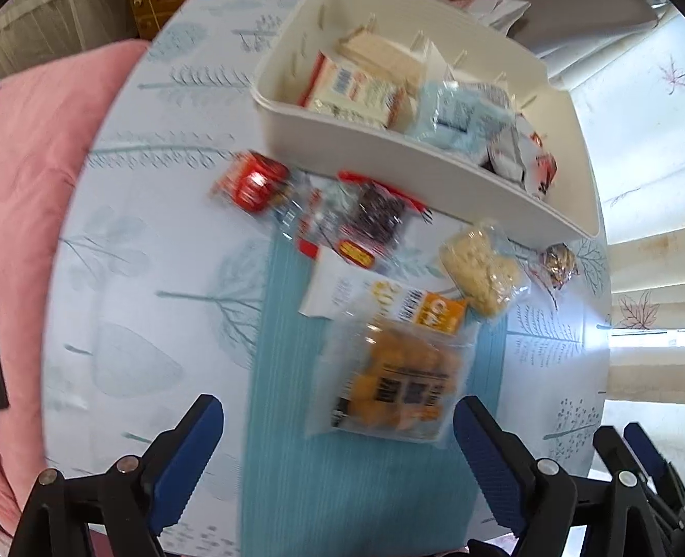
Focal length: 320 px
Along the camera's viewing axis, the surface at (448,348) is 8.6in out.
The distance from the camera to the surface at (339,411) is 7.9in.
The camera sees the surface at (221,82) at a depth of 10.4in.
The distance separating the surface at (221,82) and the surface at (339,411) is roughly 12.7in.
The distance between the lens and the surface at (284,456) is 8.7in.
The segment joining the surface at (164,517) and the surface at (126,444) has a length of 8.0in.
